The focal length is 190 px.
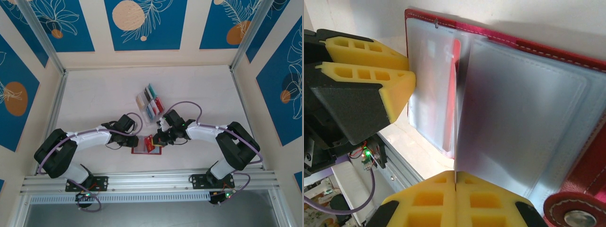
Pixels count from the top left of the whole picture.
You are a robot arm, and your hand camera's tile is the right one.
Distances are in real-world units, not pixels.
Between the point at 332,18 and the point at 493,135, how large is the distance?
0.348 metres

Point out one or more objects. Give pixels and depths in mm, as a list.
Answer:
- sleeves (516,123): 99 mm

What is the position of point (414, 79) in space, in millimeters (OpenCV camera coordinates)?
(-32, -27, 151)

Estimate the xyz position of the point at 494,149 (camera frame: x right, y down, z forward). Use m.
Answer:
(0.025, 0.023, 0.118)

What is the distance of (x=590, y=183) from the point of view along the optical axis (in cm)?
8.2

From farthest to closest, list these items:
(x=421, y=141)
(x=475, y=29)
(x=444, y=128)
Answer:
(x=421, y=141) → (x=444, y=128) → (x=475, y=29)

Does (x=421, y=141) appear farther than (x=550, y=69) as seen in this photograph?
Yes

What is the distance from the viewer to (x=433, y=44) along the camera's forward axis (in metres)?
0.127

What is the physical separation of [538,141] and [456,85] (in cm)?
6.0

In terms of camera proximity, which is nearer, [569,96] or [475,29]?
[569,96]

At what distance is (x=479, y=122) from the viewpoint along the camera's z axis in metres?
0.121

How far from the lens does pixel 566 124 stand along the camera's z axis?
0.080m

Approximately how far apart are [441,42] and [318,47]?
3.37 inches

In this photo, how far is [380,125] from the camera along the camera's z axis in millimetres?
138

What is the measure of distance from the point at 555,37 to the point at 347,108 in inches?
4.68

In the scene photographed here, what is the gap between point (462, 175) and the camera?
0.274 ft

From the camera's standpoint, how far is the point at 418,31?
0.442ft

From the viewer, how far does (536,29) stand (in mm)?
81
